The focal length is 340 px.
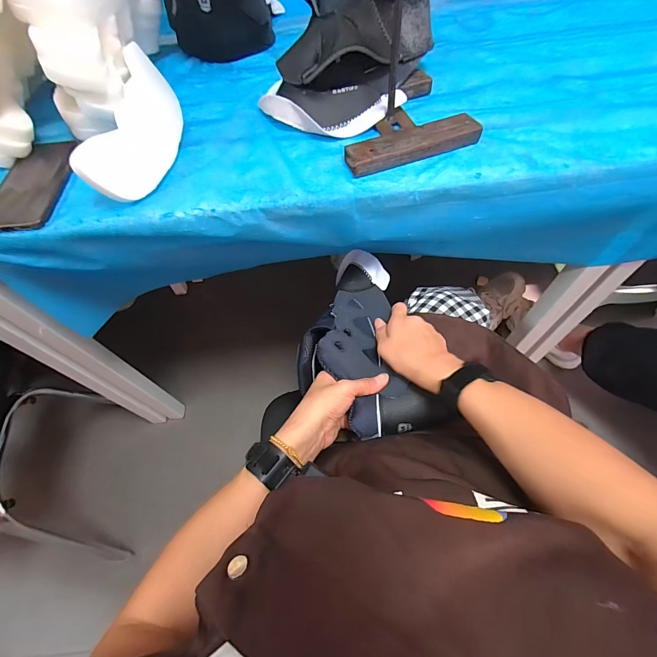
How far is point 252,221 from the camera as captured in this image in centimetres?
40.0

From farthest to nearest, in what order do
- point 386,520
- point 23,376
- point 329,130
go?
point 23,376 > point 329,130 > point 386,520

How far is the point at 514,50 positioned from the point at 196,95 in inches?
19.66

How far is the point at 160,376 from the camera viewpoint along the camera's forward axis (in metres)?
1.248

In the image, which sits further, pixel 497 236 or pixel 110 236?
pixel 497 236

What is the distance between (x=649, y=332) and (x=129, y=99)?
1.028m

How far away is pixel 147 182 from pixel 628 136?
22.57 inches

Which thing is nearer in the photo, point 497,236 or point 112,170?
point 112,170

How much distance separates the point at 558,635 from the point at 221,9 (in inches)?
29.90

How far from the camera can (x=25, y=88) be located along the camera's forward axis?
516mm

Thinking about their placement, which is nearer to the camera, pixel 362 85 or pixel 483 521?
pixel 483 521

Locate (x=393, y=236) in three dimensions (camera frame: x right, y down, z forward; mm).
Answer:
(86, -123, 455)

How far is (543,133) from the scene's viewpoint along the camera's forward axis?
1.389 feet

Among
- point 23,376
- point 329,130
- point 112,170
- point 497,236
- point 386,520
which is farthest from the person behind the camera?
point 23,376

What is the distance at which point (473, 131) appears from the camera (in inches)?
16.27

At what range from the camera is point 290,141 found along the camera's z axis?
0.447 meters

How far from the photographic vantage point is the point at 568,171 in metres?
0.392

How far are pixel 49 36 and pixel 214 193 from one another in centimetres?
25.1

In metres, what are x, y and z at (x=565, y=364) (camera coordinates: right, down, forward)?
(0.718, 0.108, 1.037)

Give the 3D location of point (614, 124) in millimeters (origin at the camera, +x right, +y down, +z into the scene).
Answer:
(350, -249, 419)

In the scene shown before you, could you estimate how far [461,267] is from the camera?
119.1 centimetres

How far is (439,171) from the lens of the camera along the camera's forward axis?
0.399 meters

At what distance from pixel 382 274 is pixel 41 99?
0.606 metres
